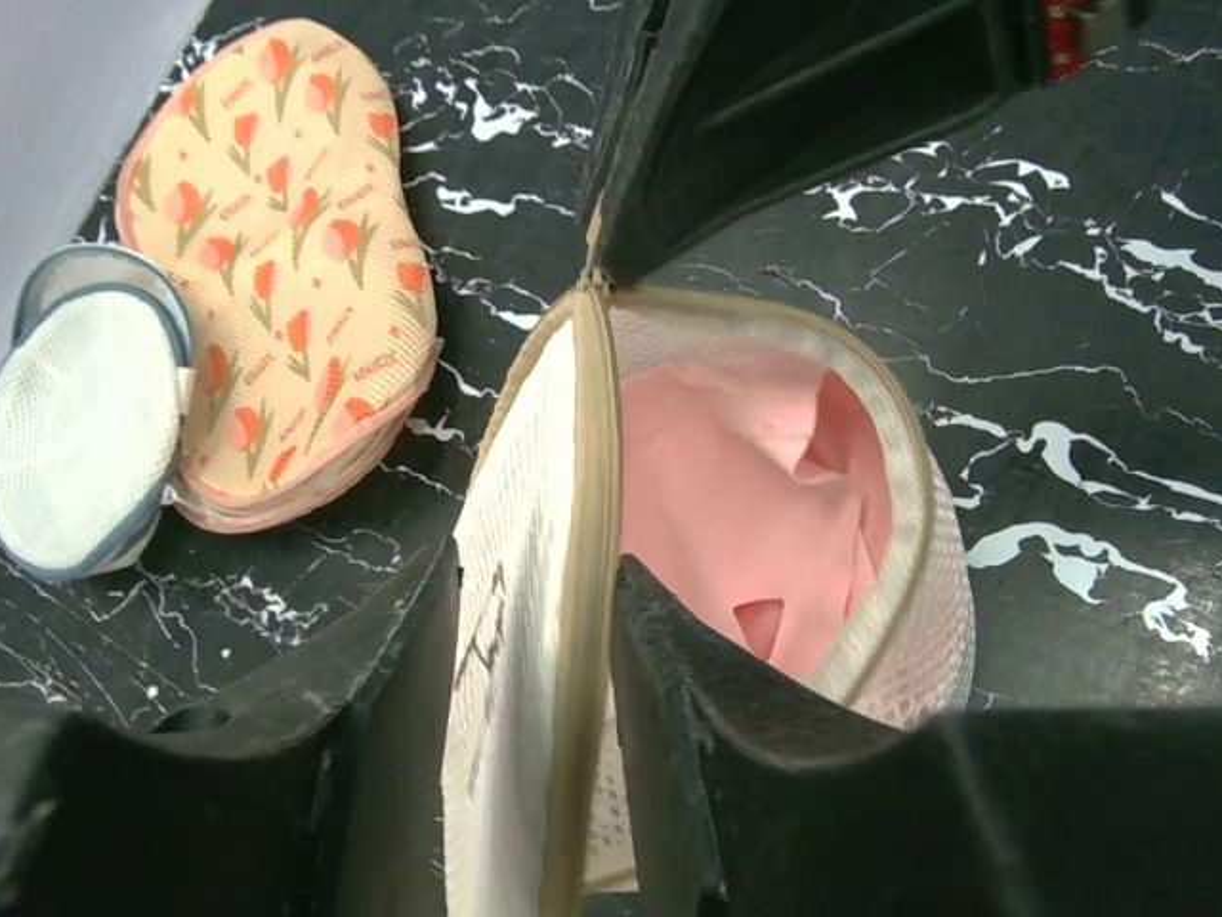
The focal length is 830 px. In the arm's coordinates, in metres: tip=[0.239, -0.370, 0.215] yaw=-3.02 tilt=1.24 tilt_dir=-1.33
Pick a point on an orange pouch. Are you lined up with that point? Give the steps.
Orange pouch: pixel (260, 191)
Where the gripper would land if lowered vertically: (529, 570)
Offset right in the picture ≈ -0.240 m
Offset up in the picture ≈ 0.283 m
Picture right, in the arm's axes = (cos(yaw), sin(yaw)) = (cos(-3.02), sin(-3.02)) = (-0.993, -0.121)
Picture up, in the arm's axes = (-sin(yaw), cos(yaw)) = (0.121, -0.993)
Move = offset right × picture right + offset up × picture up = -0.240 × (-0.993, -0.121) + 0.283 × (0.121, -0.993) = (0.273, -0.252) m
New position = tip + move = (0.239, -0.370) + (0.273, -0.252) = (0.512, -0.622) m
Length of the move = √(0.273² + (-0.252)²) = 0.372 m
Lined up (within 0.02 m)? 0.372 ≥ 0.02, so no
